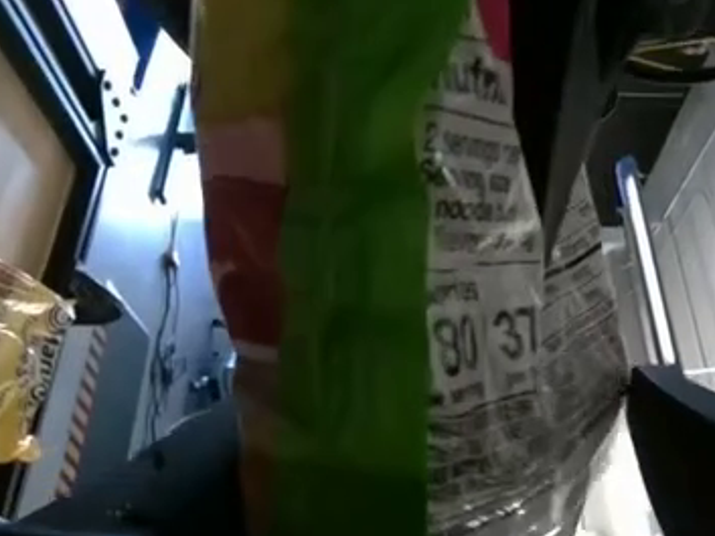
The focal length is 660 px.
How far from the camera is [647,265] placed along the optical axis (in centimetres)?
384.0

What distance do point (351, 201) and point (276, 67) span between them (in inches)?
0.55

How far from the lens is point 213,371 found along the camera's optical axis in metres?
3.947

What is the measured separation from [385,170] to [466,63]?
1.7 cm

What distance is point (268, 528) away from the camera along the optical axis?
0.064 meters

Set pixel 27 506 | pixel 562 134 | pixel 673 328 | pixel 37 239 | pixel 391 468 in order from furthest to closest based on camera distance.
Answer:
pixel 673 328, pixel 37 239, pixel 27 506, pixel 562 134, pixel 391 468

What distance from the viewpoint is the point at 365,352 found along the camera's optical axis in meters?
0.061

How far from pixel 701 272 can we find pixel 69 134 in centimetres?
386.4

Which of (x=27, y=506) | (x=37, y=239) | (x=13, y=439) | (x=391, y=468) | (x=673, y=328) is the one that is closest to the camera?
(x=391, y=468)

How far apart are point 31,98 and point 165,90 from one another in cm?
291.0

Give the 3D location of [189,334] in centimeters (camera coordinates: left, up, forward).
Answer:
(87.6, -35.5, 355.8)

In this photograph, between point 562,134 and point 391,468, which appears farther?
point 562,134

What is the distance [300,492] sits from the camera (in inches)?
2.46

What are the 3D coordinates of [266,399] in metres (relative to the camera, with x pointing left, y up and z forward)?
(0.009, -0.013, 0.064)

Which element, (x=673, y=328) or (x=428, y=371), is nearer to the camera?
(x=428, y=371)

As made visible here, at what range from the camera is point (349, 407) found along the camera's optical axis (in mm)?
61

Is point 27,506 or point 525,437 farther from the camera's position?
point 27,506

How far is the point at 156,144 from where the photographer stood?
3.157 meters

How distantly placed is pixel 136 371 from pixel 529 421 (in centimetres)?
297.1

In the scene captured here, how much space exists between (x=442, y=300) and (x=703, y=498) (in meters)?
0.044

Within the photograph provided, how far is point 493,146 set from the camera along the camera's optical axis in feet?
0.236

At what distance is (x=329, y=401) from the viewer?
61 mm

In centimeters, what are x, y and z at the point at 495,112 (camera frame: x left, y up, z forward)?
(-1.5, 1.7, 7.2)
